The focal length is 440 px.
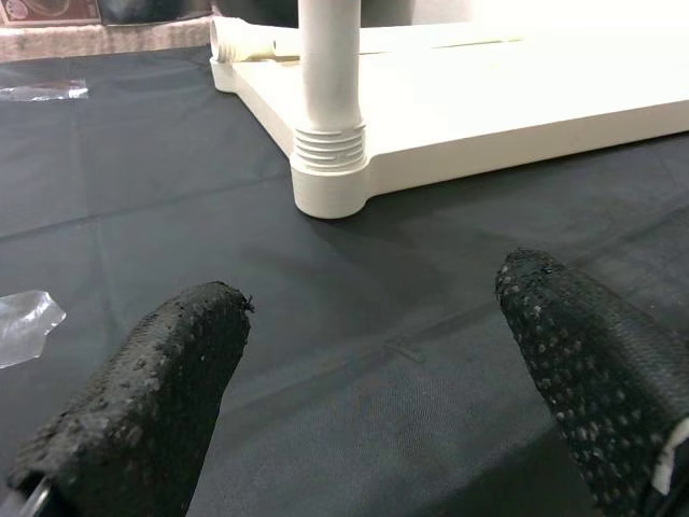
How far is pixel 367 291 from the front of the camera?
0.803 ft

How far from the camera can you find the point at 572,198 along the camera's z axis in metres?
0.331

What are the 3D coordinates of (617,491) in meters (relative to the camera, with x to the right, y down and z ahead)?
(0.041, 0.036, 0.065)

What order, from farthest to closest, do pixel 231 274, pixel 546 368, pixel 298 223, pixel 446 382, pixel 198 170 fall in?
pixel 198 170 → pixel 298 223 → pixel 231 274 → pixel 446 382 → pixel 546 368

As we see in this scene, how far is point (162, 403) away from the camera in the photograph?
0.062 m

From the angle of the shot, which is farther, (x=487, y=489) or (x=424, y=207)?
(x=424, y=207)

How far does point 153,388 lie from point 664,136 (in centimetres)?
54.0

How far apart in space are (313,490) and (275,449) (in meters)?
0.022

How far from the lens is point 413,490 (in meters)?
0.157

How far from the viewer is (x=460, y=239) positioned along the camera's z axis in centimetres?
28.6

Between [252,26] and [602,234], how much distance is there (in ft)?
1.435

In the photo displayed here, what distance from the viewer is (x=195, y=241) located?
28.0 centimetres

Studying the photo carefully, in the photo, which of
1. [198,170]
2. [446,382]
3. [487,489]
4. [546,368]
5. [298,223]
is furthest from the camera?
[198,170]

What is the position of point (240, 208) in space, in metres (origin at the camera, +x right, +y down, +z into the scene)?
(-0.076, -0.034, 0.314)

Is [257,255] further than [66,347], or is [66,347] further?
[257,255]

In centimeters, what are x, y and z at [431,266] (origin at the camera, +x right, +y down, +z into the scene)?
(5.1, 0.7, 26.2)

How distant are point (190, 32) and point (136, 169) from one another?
2.788 feet

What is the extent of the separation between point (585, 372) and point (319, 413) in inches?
5.14

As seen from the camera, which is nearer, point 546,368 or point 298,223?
point 546,368

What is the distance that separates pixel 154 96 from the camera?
519mm

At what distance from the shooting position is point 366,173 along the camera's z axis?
29.4 cm

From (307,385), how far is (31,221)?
0.781 feet

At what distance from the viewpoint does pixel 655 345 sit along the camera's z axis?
0.205 ft
